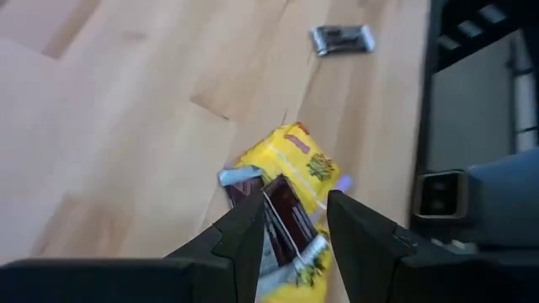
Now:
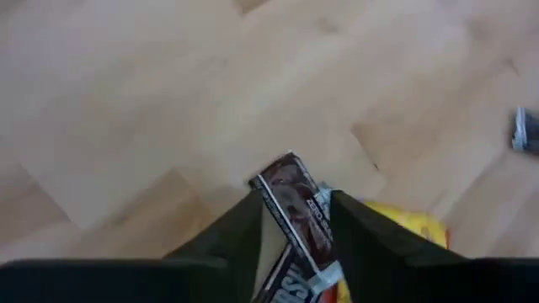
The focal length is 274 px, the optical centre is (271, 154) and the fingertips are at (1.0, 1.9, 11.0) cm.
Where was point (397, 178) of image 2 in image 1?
[245, 118]
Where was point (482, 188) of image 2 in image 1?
[313, 92]
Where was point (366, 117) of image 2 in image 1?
[201, 84]
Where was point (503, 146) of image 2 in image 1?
[314, 58]
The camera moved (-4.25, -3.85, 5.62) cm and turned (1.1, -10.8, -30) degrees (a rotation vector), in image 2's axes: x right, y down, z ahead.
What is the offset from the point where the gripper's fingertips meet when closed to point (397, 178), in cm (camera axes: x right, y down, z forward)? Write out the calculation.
In image 1: (245, 118)
Lens distortion: small
Corrected for the turn = (245, 118) rotated by (-1.1, 10.8, 30) degrees = (315, 128)
Disparity in x = 315 - 397 = -82 px
Pixels from centre = 315 - 271 = 44 px
Depth = (focal length × move right - pixels from centre × move ahead) / disparity = (274 × (-4.25) - 44 × 5.62) / (-82) = (-1164.5 - 247.28) / (-82) = -1411.78 / (-82) = 17.2 cm
Right of the camera = (x - centre x) × depth / focal length = (397 - 271) × 17.2 / 274 = 7.9 cm
Down from the camera = (y - centre y) × depth / focal length = (178 - 154) × 17.2 / 274 = 1.5 cm
Offset = (right, down, depth) - fingertips = (7.9, 1.5, 17.2) - (1.0, 1.9, 11.0) = (6.9, -0.4, 6.2) cm
Would the fingertips close on that exact spot? no
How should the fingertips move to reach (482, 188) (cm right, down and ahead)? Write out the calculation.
In image 1: (313, 92)
Lens distortion: small
Corrected for the turn = (313, 92) rotated by (-1.1, 10.8, 30) degrees = (392, 138)
Disparity in x = 392 - 482 = -90 px
Pixels from centre = 392 - 271 = 121 px
Depth = (focal length × move right - pixels from centre × move ahead) / disparity = (274 × (-4.25) - 121 × 5.62) / (-90) = (-1164.5 - 680.02) / (-90) = -1844.52 / (-90) = 20.5 cm
Right of the camera ≈ 16.0 cm
Down from the camera ≈ 2.6 cm
Offset = (right, down, depth) - fingertips = (16.0, 2.6, 20.5) - (1.0, 1.9, 11.0) = (15.0, 0.7, 9.5) cm
Would the fingertips close on that exact spot? no
